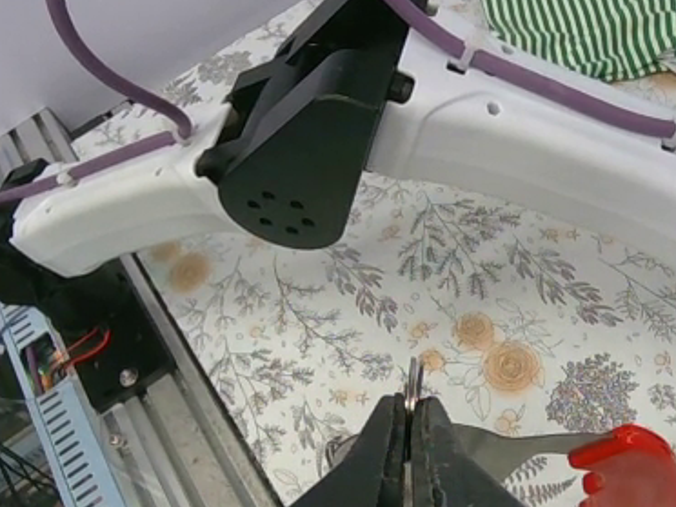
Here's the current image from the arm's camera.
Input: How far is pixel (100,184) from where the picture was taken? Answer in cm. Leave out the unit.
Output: 42.7
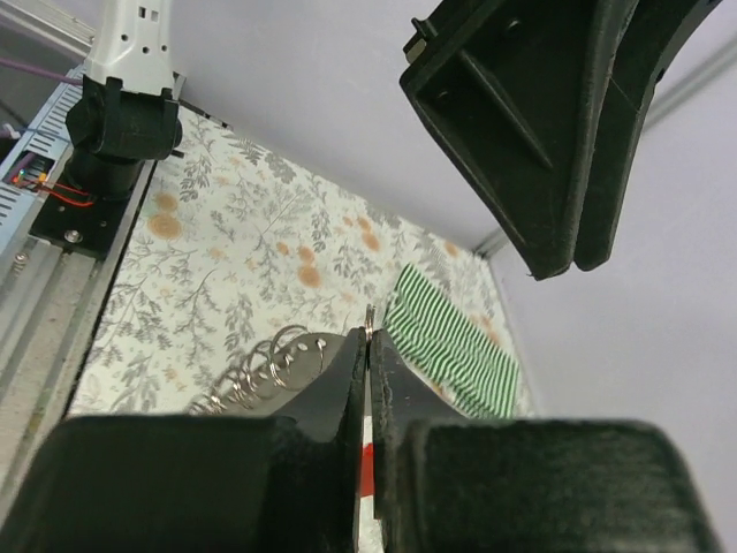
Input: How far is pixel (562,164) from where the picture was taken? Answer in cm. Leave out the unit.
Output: 14.3
